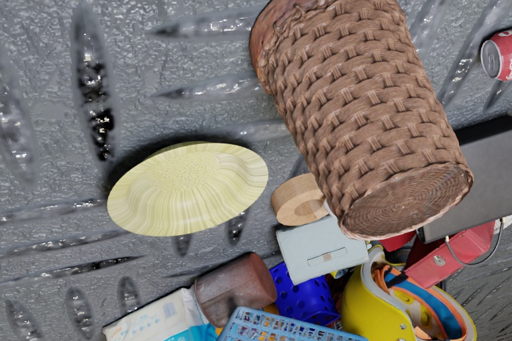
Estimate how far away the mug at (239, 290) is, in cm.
100.0
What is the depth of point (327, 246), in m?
0.905
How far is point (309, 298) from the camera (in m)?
1.031
